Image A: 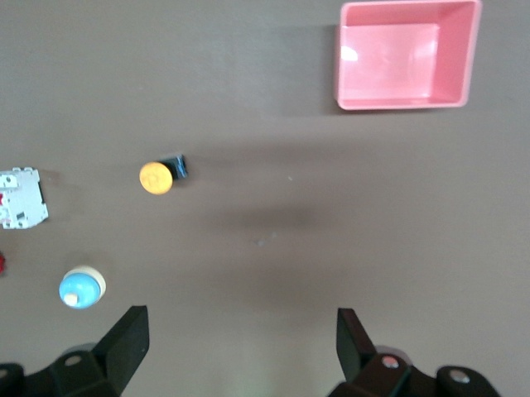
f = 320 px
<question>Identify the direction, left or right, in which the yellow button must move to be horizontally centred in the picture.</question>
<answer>Right</answer>
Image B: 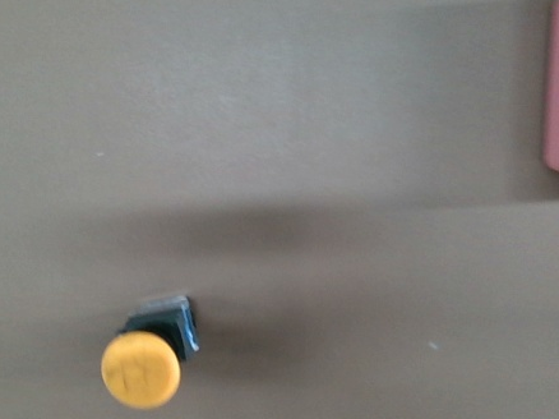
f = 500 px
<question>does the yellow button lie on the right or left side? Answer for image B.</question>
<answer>Left</answer>
